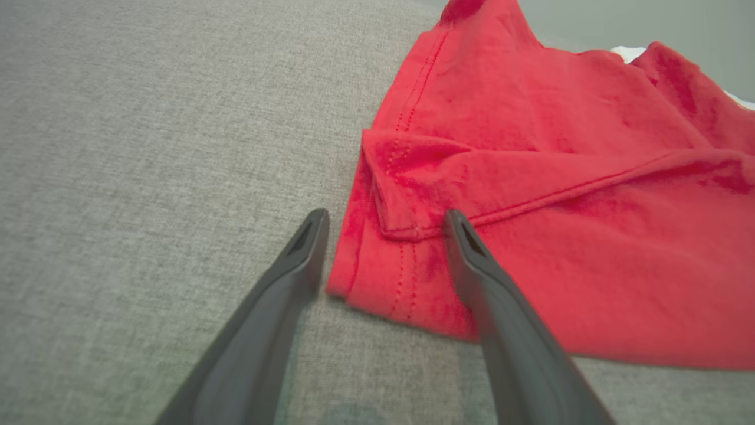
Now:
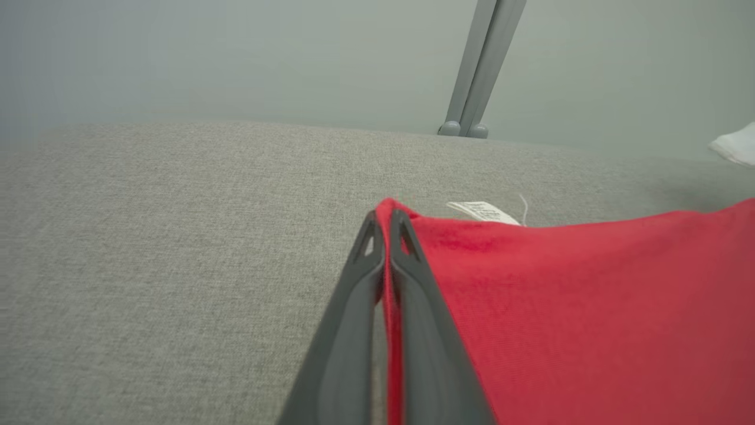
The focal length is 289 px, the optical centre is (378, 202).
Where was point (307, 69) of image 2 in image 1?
out of view
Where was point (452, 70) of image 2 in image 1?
out of view
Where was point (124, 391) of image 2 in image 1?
[129, 79]
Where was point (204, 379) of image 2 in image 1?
[200, 82]
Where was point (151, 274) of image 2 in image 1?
[159, 25]
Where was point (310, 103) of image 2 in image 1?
out of view
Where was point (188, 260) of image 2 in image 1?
[193, 21]
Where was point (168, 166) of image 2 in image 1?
out of view
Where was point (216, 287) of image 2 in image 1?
[216, 38]
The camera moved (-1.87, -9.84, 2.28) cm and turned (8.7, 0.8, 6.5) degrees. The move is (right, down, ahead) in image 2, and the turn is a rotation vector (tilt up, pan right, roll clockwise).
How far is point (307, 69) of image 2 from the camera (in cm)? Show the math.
Same point in image 1: out of view, so can't triangulate
Estimated depth ≈ 48.1 cm
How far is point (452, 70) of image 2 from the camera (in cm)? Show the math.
Same point in image 1: out of view, so can't triangulate
Estimated depth ≈ 50.0 cm
